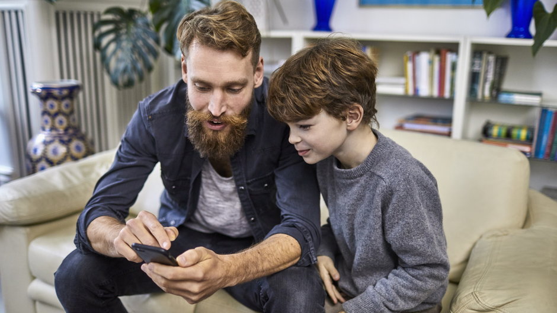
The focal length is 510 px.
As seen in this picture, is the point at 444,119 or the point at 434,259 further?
the point at 444,119

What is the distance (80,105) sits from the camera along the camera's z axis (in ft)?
10.3

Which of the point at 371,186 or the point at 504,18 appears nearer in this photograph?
the point at 371,186

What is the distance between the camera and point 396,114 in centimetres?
311

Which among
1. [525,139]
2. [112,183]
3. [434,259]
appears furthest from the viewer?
[525,139]

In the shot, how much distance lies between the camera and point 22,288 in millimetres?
1775

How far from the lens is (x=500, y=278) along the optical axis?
1.24 m

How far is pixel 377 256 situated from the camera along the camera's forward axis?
125cm

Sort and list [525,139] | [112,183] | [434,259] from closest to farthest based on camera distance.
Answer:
[434,259]
[112,183]
[525,139]

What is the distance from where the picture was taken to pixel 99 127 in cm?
330

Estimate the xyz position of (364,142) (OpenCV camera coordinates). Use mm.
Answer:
(211, -34, 1259)

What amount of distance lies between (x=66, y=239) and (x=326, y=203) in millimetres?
905

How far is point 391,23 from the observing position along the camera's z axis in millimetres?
2980

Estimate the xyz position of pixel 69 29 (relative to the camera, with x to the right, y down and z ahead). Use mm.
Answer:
(-1215, -736, 2971)

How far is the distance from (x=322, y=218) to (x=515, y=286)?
0.67 meters

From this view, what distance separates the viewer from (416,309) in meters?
1.25

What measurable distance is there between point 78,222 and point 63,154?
54.8 inches

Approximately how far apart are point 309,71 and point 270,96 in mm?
120

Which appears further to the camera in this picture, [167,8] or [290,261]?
[167,8]

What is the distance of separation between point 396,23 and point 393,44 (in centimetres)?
12

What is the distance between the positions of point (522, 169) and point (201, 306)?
1068 millimetres

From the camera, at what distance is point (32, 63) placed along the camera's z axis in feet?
9.28

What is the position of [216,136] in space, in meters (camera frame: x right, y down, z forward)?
(-0.16, -0.05, 1.35)
